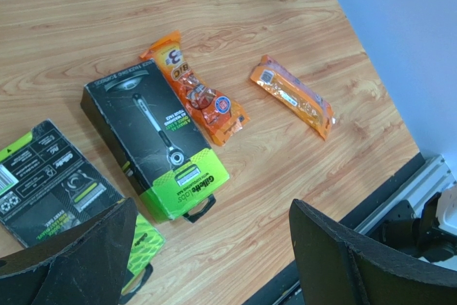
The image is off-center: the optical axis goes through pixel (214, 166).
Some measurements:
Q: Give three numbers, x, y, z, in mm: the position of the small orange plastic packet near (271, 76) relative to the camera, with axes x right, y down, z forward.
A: 97, -152, 535
